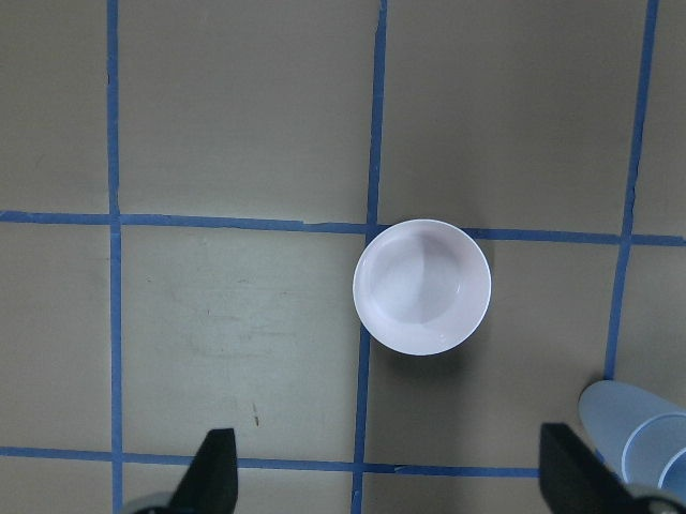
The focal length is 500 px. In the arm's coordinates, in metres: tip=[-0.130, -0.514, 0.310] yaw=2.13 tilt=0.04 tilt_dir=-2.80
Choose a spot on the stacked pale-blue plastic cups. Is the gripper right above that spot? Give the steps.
Stacked pale-blue plastic cups: at (643, 444)
Spot straight below the gripper: (359, 299)
Offset right in the picture: about 0.212 m
Offset up in the picture: about -0.104 m
Picture right, in the arm's axes = (cos(yaw), sin(yaw)) = (cos(2.13), sin(2.13)) = (-0.531, 0.848)
Picture up, in the arm's axes = (-sin(yaw), cos(yaw)) = (-0.848, -0.531)
Move = offset right * picture right + offset up * picture up = 0.212 * (-0.531, 0.848) + (-0.104) * (-0.848, -0.531) = (-0.024, 0.235) m
Target = tip + move = (-0.130, -0.514) + (-0.024, 0.235) = (-0.154, -0.279) m
Length of the move = sqrt((-0.024)^2 + 0.235^2) = 0.236 m
Lined up (within 0.02 m)? 0.236 >= 0.02, so no
